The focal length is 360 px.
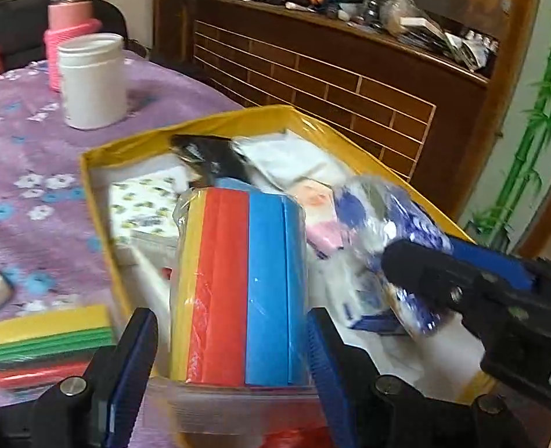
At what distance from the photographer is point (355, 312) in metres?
0.195

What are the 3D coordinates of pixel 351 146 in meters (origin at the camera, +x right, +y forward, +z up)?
(0.073, 0.328, 0.072)

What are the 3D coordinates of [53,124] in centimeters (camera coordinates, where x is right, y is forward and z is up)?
(-28.3, 38.4, 13.0)

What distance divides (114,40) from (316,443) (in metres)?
0.432

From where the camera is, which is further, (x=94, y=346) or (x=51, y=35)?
(x=51, y=35)

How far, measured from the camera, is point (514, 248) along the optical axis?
860 mm

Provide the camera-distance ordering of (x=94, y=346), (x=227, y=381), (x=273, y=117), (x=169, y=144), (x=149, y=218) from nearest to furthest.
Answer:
(x=227, y=381)
(x=94, y=346)
(x=149, y=218)
(x=169, y=144)
(x=273, y=117)

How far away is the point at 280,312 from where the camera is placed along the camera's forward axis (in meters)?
0.119

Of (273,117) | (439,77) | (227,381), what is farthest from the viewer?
(439,77)

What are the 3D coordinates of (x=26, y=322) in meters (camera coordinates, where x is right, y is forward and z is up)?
(-0.148, 0.171, -0.061)

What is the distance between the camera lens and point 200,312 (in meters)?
0.112

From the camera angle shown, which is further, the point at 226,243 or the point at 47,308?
the point at 47,308

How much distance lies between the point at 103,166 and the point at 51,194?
61 millimetres

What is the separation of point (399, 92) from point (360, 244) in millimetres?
780

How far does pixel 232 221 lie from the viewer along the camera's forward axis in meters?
0.137

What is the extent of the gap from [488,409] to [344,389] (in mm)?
38

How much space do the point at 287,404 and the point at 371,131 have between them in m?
0.890

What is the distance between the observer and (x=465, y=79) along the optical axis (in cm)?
68.7

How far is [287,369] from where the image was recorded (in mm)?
108

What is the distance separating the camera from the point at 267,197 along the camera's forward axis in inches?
5.89

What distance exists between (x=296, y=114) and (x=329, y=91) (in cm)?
62.6

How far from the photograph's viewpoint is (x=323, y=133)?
1.154 ft

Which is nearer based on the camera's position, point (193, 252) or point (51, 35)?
point (193, 252)
